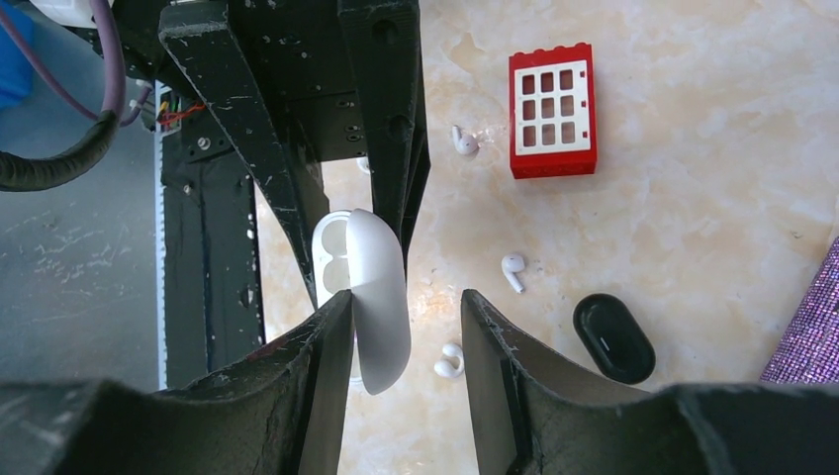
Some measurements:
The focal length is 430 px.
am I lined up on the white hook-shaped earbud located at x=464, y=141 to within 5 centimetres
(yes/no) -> no
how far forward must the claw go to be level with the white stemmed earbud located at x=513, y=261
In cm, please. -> 12.6 centimetres
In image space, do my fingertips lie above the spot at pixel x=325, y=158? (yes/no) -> no
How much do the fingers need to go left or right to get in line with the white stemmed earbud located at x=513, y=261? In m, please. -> 0.079 metres right
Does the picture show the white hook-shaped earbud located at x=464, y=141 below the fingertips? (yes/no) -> no
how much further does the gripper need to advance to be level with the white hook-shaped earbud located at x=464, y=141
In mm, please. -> 225 millimetres
